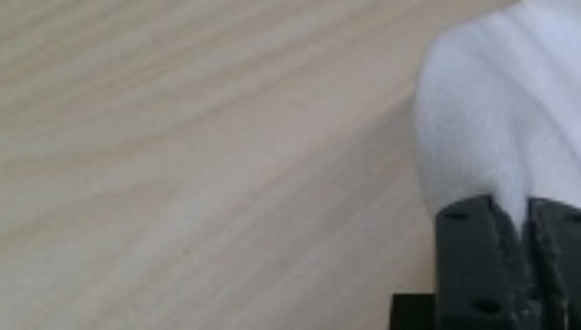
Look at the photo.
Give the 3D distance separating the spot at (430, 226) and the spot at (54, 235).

86 millimetres

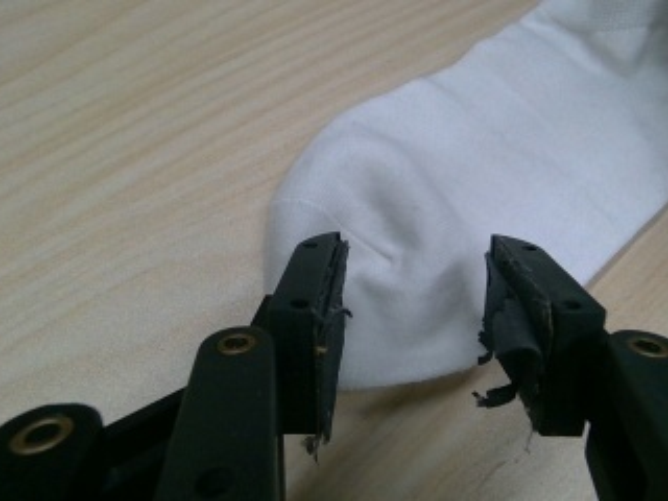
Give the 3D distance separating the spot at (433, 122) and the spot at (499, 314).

77 millimetres

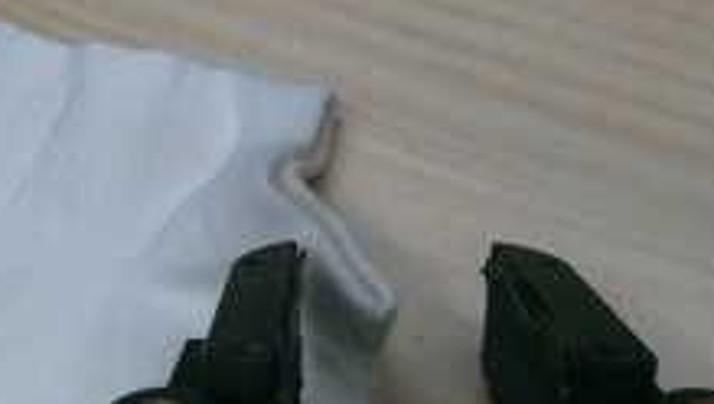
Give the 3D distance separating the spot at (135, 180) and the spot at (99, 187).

8 millimetres

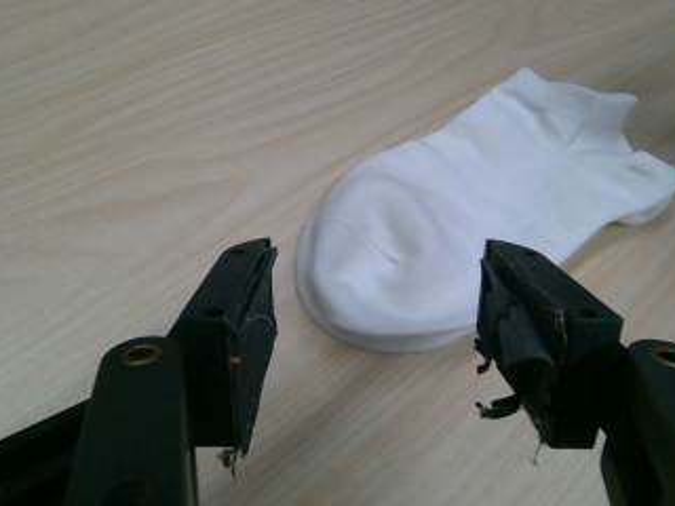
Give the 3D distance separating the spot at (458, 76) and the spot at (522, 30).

76 millimetres

